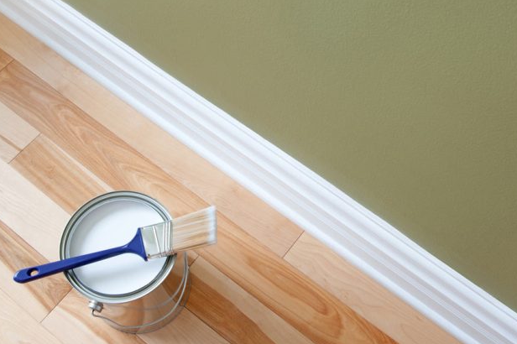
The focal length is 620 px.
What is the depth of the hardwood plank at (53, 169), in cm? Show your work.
Edge pixels: (25, 147), (89, 200)
True size across the line of sight ≈ 16.9 cm
Apparent size = sqrt((89 - 25)^2 + (200 - 147)^2) = 83 px
Depth = focal length * true size / apparent size = 620 * 16.9 / 83 = 126.2 cm
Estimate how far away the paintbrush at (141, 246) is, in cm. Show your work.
Edge pixels: (17, 283), (216, 223)
True size across the line of sight ≈ 33.0 cm
Apparent size = sqrt((216 - 17)^2 + (283 - 223)^2) = 208 px
Depth = focal length * true size / apparent size = 620 * 33.0 / 208 = 98.4 cm
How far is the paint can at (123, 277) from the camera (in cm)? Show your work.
Edge pixels: (126, 191), (126, 332)
True size across the line of sight ≈ 24.0 cm
Apparent size = 332 - 191 = 141 px
Depth = focal length * true size / apparent size = 620 * 24.0 / 141 = 105.5 cm
